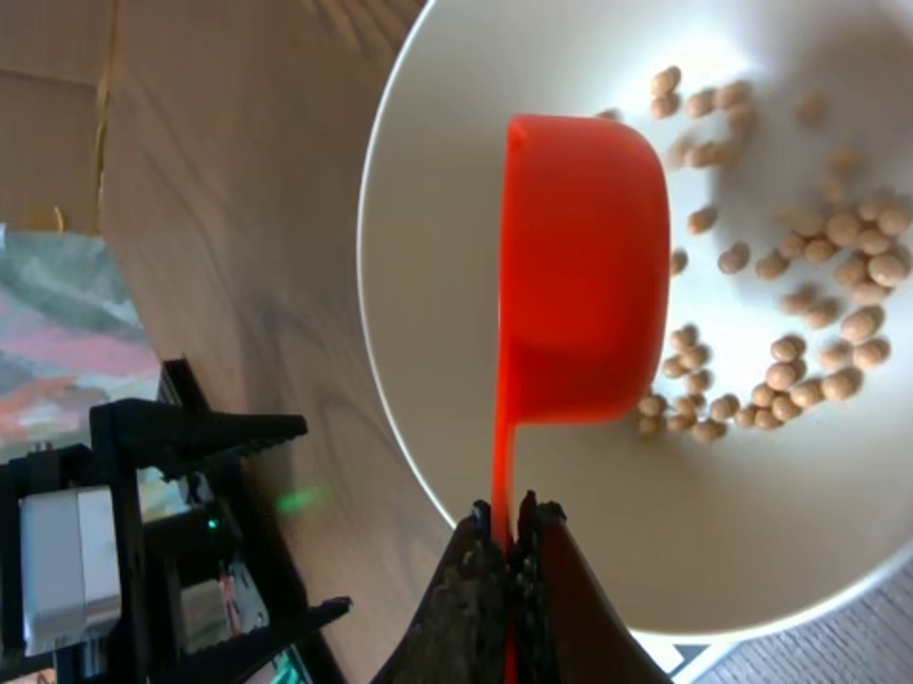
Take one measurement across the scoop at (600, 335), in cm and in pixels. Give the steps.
Physical size ≈ 2.7 cm
Endpoints: (499, 331), (661, 338)
Apparent size = √((661 − 499)² + (338 − 331)²) = 162 px
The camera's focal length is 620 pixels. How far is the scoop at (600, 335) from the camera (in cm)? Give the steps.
Distance = focal length × physical size ÷ apparent size = 620 × 2.7 ÷ 162 = 10.3 cm
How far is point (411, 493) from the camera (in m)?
0.367
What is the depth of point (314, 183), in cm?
41.5
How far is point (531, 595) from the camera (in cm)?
7.1
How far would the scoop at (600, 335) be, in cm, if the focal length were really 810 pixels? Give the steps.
Distance = focal length × physical size ÷ apparent size = 810 × 2.7 ÷ 162 = 13.5 cm
